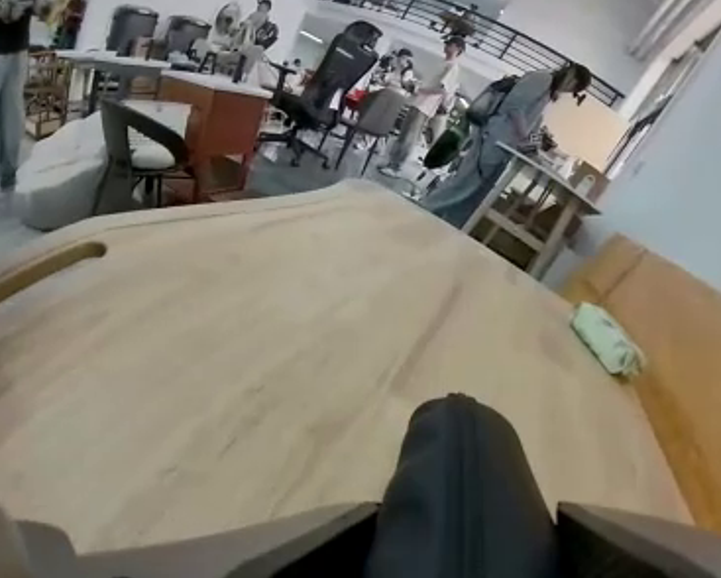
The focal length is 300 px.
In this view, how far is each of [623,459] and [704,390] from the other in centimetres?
25.1

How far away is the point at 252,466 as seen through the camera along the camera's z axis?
140mm

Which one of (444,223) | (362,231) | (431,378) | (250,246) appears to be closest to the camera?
(431,378)

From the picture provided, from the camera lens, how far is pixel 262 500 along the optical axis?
0.126m

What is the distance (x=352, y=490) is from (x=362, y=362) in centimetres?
10.2

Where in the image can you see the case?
(454,551)

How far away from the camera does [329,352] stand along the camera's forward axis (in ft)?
0.745

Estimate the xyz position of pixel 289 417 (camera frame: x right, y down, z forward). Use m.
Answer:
(-0.045, 0.073, 0.171)

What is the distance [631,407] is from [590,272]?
0.858 metres

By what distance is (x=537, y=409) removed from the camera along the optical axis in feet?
0.782

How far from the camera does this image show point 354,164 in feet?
9.905

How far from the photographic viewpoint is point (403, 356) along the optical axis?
248 millimetres

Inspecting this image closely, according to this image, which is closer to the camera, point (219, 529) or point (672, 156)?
point (219, 529)

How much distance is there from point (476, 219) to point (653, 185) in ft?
3.063

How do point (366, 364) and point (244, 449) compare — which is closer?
point (244, 449)

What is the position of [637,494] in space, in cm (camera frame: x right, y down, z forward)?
(27.0, 20.4, 16.3)

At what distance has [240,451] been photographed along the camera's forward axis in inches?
5.73

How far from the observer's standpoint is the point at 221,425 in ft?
0.509
